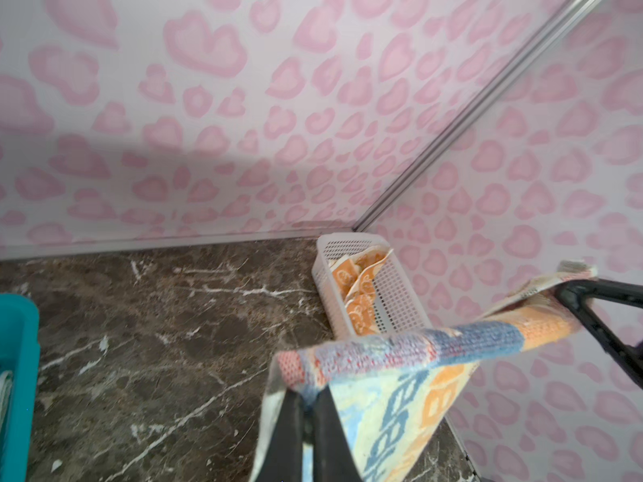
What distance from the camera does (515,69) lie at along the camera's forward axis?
1.979 ft

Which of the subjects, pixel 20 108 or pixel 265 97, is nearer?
pixel 20 108

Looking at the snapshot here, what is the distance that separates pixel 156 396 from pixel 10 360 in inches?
7.58

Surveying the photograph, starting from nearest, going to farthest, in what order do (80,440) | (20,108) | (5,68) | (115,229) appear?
(5,68), (20,108), (80,440), (115,229)

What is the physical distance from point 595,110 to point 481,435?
730mm

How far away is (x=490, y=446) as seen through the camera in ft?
2.341

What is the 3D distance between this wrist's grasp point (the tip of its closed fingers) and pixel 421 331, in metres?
0.060

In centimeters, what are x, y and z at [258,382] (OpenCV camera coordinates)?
(-12.1, 25.0, 50.7)

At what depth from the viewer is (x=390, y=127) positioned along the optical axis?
0.612 m

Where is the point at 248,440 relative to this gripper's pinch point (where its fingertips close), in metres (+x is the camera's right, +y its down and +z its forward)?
(-0.118, 0.263, 0.355)

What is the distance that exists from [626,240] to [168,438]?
2.757 feet

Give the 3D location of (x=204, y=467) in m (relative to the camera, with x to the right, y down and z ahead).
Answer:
(-0.178, 0.322, 0.401)

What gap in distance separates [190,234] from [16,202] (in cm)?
27.8

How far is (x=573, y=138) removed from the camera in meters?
0.561

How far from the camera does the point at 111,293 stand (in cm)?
45.0

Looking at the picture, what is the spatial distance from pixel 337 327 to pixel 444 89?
0.535 meters

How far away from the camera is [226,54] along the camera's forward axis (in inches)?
13.75

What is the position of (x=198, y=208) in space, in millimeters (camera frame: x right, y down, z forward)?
(-257, -64, 547)

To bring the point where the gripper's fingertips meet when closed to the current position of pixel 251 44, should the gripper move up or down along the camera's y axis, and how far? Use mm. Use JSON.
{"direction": "up", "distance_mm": 296}

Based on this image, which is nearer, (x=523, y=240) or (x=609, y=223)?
(x=609, y=223)

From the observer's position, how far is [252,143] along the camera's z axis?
18.96 inches

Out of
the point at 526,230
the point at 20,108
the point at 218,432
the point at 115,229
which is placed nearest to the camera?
the point at 20,108

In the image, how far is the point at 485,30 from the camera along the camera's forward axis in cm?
51.2

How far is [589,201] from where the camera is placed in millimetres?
553

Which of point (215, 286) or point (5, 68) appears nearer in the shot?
point (5, 68)

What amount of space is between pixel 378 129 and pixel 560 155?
1.197 ft

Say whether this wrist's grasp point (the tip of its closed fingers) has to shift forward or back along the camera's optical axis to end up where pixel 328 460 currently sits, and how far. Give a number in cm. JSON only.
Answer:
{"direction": "back", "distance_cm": 3.2}
